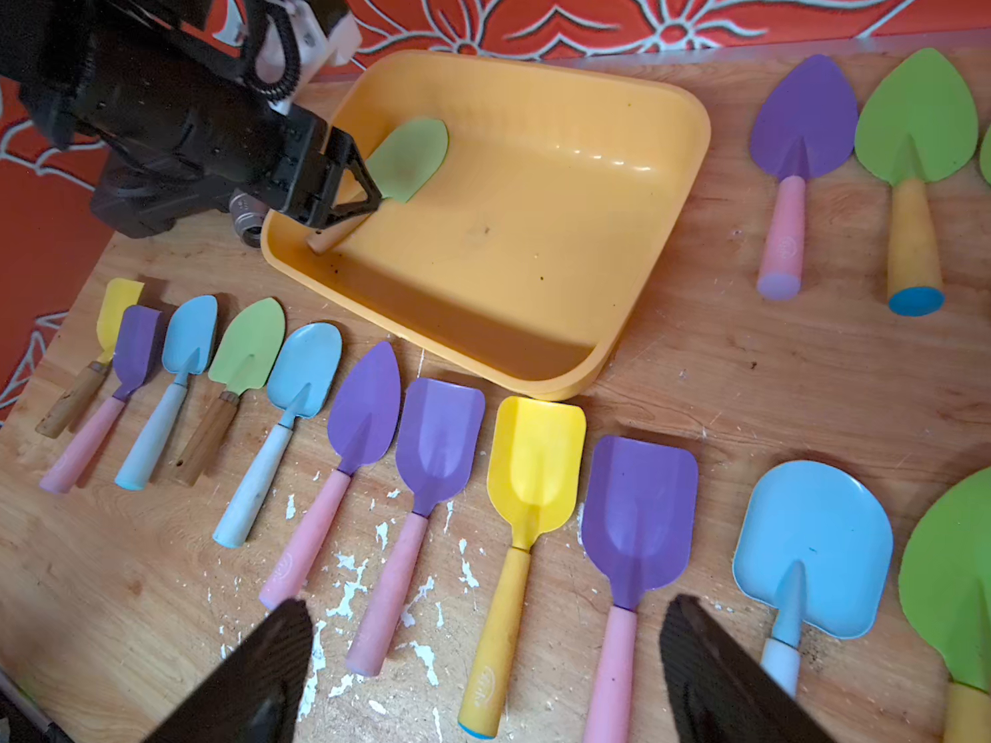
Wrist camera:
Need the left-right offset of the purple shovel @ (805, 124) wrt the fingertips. right: 25.4 cm
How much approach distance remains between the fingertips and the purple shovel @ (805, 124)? 34.5 cm
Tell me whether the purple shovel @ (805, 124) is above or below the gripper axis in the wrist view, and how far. up: 9.0 cm
